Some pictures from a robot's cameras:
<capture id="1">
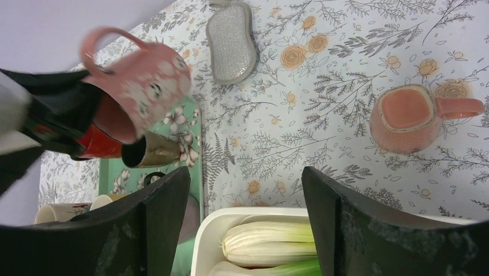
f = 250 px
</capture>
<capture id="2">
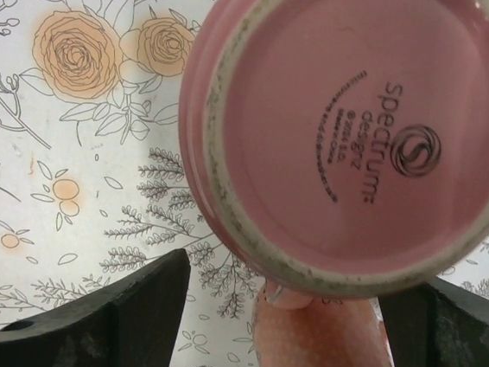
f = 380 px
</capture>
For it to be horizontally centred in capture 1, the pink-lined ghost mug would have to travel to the right.
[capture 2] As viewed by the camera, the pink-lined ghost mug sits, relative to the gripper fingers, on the right.
